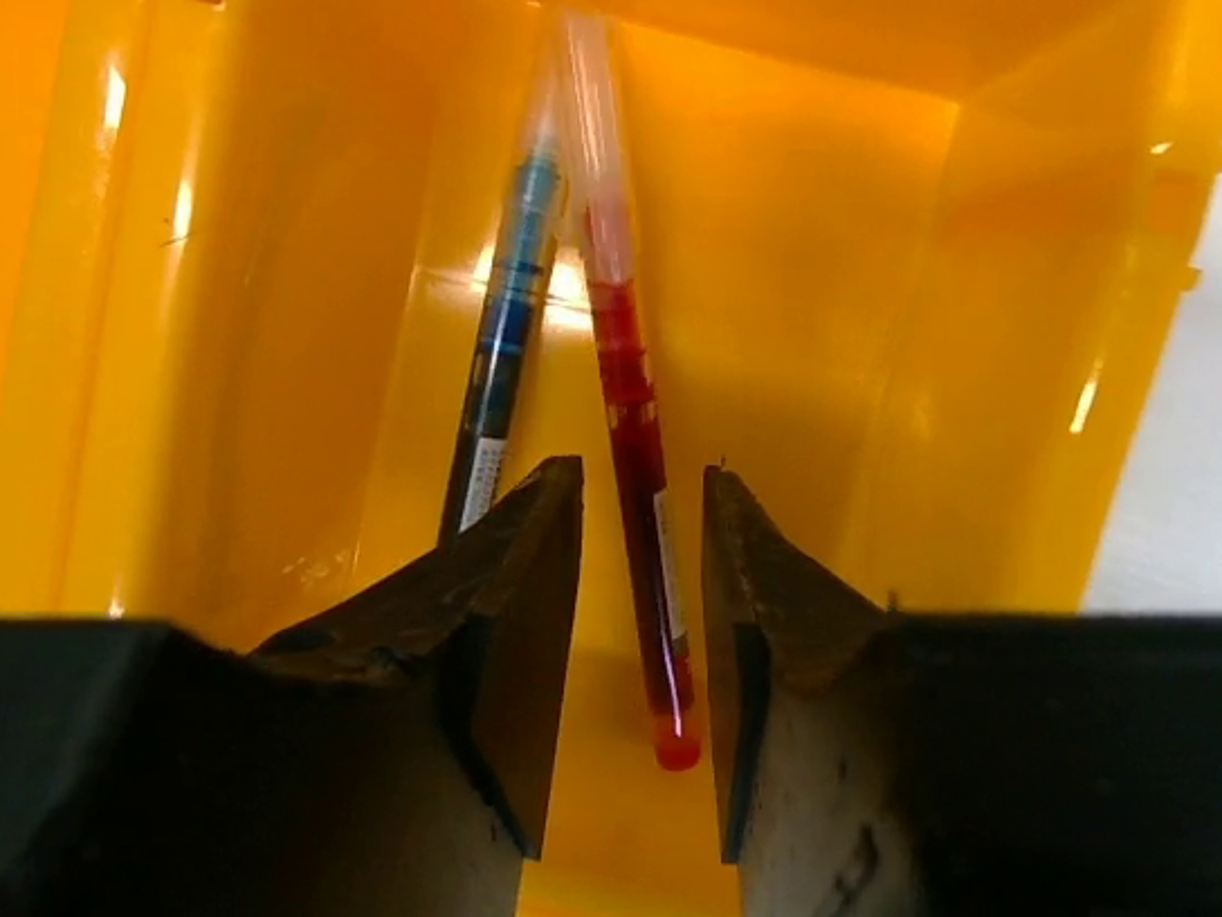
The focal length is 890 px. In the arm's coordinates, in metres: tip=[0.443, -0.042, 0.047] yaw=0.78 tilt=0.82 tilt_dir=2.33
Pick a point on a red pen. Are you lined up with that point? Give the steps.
Red pen: pixel (589, 95)
Where the gripper would land, going straight down: (638, 465)
Error right in the picture ≈ -0.010 m
Error up in the picture ≈ 0.070 m
Picture right, in the arm's axes = (cos(yaw), sin(yaw)) = (cos(0.78), sin(0.78)) = (0.711, 0.703)
Picture up, in the arm's axes = (-sin(yaw), cos(yaw)) = (-0.703, 0.711)
Move = error right · picture right + error up · picture up = -0.010 · (0.711, 0.703) + 0.070 · (-0.703, 0.711) = (-0.056, 0.043) m
New position = tip + move = (0.443, -0.042) + (-0.056, 0.043) = (0.387, 0.001) m
Length of the move = √((-0.056)² + 0.043²) = 0.071 m
Lined up (within 0.02 m)? 0.071 ≥ 0.02, so no
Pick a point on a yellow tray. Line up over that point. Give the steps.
Yellow tray: pixel (933, 68)
Where the gripper would land, going straight down: (638, 465)
Error right in the picture ≈ 0.051 m
Error up in the picture ≈ 0.072 m
Picture right, in the arm's axes = (cos(yaw), sin(yaw)) = (cos(0.78), sin(0.78)) = (0.711, 0.703)
Picture up, in the arm's axes = (-sin(yaw), cos(yaw)) = (-0.703, 0.711)
Move = error right · picture right + error up · picture up = 0.051 · (0.711, 0.703) + 0.072 · (-0.703, 0.711) = (-0.014, 0.087) m
New position = tip + move = (0.443, -0.042) + (-0.014, 0.087) = (0.429, 0.045) m
Length of the move = √((-0.014)² + 0.087²) = 0.088 m
Lined up before moving (within 0.02 m)? 0.088 ≥ 0.02, so no
